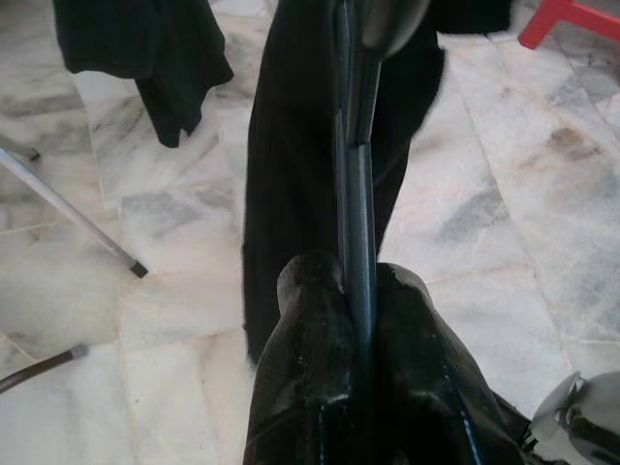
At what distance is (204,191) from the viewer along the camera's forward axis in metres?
0.887

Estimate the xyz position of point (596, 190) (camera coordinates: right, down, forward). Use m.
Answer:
(0.633, -0.096, 0.884)

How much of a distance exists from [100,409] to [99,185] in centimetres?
47.4

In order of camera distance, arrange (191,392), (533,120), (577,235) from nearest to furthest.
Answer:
1. (191,392)
2. (577,235)
3. (533,120)

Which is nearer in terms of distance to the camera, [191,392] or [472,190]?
[191,392]

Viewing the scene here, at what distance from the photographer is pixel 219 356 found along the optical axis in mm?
748

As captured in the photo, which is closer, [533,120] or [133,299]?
[133,299]

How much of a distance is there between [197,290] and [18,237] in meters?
0.415

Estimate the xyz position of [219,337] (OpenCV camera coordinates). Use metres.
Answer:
(-0.182, 0.202, 0.763)

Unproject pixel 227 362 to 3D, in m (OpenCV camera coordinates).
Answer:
(-0.163, 0.244, 0.743)

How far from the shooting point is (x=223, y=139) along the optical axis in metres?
0.942

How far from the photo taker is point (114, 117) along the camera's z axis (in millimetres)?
966

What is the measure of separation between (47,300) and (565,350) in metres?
1.009

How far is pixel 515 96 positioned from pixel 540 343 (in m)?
0.617

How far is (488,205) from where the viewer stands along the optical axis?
87.1cm

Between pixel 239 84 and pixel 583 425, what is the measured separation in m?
0.957

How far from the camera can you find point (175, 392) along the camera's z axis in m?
0.724

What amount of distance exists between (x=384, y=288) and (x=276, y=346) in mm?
23

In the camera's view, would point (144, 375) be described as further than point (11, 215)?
No

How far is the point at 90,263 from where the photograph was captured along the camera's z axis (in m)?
0.823

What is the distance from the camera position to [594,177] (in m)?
0.898

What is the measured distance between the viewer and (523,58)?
1.049 m

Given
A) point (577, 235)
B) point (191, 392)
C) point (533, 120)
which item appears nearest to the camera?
point (191, 392)
